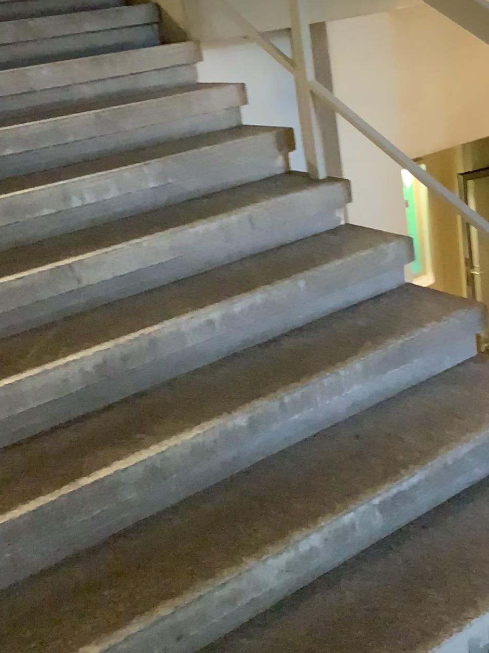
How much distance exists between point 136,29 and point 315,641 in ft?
8.22

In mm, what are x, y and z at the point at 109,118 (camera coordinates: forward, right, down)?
(2869, -474, -726)

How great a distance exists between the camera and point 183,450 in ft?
6.37

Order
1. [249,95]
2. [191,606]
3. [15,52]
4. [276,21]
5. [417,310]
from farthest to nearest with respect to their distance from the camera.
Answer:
1. [249,95]
2. [276,21]
3. [15,52]
4. [417,310]
5. [191,606]

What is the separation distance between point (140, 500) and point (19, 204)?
1017 mm

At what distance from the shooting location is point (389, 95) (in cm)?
436

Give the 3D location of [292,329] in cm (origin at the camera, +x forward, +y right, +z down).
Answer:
(244, 14, 1)

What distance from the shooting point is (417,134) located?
15.0 feet

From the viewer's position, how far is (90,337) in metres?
2.18

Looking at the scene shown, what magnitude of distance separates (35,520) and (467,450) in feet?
3.40

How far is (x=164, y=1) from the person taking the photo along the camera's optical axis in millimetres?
3358

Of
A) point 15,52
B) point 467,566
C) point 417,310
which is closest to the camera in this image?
point 467,566

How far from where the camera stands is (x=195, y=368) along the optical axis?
2.28 meters

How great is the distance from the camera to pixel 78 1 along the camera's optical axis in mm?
3373

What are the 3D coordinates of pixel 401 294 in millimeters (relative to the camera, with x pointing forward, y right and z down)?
(2582, 491, -100)

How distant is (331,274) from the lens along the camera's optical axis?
2.44 metres

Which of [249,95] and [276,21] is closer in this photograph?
[276,21]

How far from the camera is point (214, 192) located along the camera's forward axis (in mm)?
2777

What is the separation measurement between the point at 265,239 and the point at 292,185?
0.82ft

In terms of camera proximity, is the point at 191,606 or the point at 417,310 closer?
the point at 191,606

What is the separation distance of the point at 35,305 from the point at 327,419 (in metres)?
0.84

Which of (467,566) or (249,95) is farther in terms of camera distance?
(249,95)

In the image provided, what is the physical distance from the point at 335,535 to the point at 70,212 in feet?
4.12
